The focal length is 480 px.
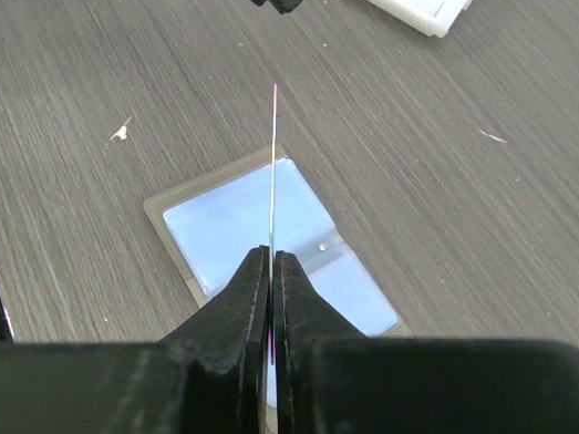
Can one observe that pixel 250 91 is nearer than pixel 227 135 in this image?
No

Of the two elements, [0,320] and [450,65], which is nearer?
[0,320]

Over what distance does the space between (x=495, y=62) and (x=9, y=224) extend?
42.0 centimetres

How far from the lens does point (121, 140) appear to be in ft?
1.062

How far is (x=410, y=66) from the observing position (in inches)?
16.38

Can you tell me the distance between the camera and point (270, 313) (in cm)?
10.5

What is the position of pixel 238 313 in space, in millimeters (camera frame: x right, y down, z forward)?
(-10, 19, 93)

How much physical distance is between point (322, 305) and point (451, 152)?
314 millimetres

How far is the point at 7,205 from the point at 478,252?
0.314 meters

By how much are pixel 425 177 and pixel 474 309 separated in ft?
0.336

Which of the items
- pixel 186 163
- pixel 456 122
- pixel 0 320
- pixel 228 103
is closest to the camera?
pixel 0 320

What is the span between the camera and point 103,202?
11.86 inches

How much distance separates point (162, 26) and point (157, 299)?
8.91 inches

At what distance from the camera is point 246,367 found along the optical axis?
0.065 meters

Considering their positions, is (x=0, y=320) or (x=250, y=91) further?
(x=250, y=91)

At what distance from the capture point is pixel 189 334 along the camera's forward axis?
0.270ft

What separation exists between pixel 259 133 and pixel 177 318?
147 mm

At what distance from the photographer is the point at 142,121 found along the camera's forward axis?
1.096ft

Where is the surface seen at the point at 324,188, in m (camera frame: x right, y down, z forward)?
(0.025, -0.020, 0.341)

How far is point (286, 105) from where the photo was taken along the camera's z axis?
36.7 cm

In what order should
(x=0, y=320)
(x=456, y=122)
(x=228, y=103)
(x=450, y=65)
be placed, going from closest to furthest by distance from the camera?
(x=0, y=320) < (x=228, y=103) < (x=456, y=122) < (x=450, y=65)

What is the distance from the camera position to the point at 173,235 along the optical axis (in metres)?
0.289

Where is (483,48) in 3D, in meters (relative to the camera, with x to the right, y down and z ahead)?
(0.182, -0.159, 0.449)
